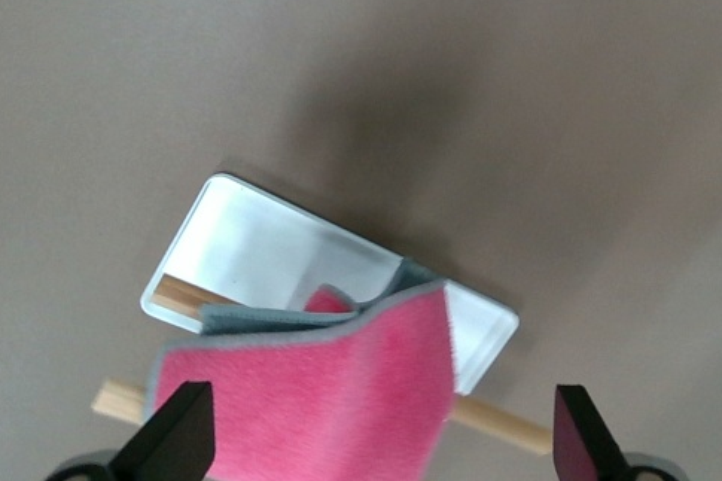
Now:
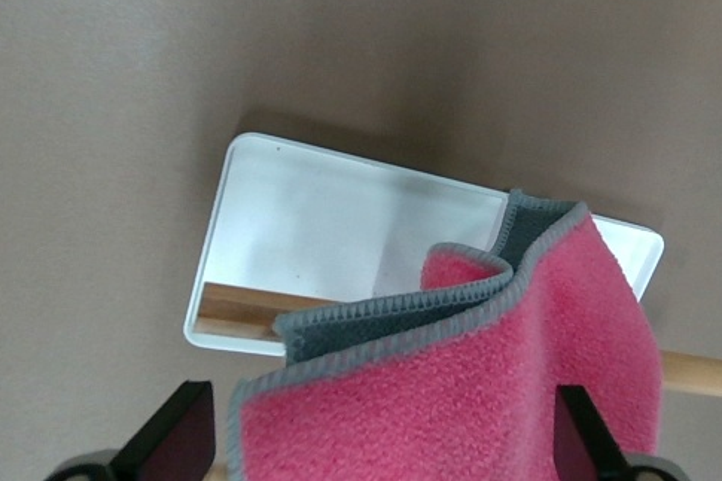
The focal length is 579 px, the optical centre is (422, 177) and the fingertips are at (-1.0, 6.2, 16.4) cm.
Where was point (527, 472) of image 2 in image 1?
[333, 442]
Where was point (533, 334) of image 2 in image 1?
[360, 356]
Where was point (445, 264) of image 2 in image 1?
[322, 298]
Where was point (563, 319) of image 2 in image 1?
[390, 353]
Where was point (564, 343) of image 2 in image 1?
[387, 369]
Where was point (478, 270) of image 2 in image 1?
[339, 306]
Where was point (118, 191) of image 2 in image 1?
[121, 192]
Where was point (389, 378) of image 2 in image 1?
[257, 358]
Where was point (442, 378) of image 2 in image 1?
[290, 367]
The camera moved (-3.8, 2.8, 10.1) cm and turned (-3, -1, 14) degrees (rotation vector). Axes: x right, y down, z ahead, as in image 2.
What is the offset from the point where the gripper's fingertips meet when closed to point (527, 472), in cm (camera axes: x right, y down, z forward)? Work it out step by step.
Same point in image 1: (333, 442)
Lens distortion: small
With the camera's turn undone = (333, 442) rotated by (3, 1, -14) degrees = (407, 418)
Parallax in x = 407 − 527 = -120 px
Pixels from centre = 407 − 422 = -15 px
Depth = (focal length × move right − pixels from centre × move ahead) ÷ parallax = (579 × (-3.8) − (-15) × 10.1) ÷ (-120) = (-2200.2 − (-151.5)) ÷ (-120) = -2048.7 ÷ (-120) = 17.1 cm
Right of the camera = (x − centre x) × depth ÷ focal length = (527 − 422) × 17.1 ÷ 579 = 3.1 cm
Down from the camera = (y − centre y) × depth ÷ focal length = (472 − 177) × 17.1 ÷ 579 = 8.7 cm
Offset = (right, down, depth) − fingertips = (3.1, 8.7, 17.1) − (-1.0, 6.2, 16.4) = (4.1, 2.5, 0.7) cm
If I closed now, would that point be between the fingertips? no
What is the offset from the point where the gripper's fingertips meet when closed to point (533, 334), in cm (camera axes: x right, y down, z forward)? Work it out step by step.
Same point in image 1: (360, 356)
Lens distortion: small
With the camera's turn undone = (360, 356) rotated by (3, 1, -14) degrees = (412, 332)
Parallax in x = 412 − 533 = -121 px
Pixels from centre = 412 − 422 = -10 px
Depth = (focal length × move right − pixels from centre × move ahead) ÷ parallax = (579 × (-3.8) − (-10) × 10.1) ÷ (-121) = (-2200.2 − (-101)) ÷ (-121) = -2099.2 ÷ (-121) = 17.3 cm
Right of the camera = (x − centre x) × depth ÷ focal length = (533 − 422) × 17.3 ÷ 579 = 3.3 cm
Down from the camera = (y − centre y) × depth ÷ focal length = (334 − 177) × 17.3 ÷ 579 = 4.7 cm
Offset = (right, down, depth) − fingertips = (3.3, 4.7, 17.3) − (-1.0, 6.2, 16.4) = (4.3, -1.5, 0.9) cm
If I closed now, would that point be between the fingertips? maybe
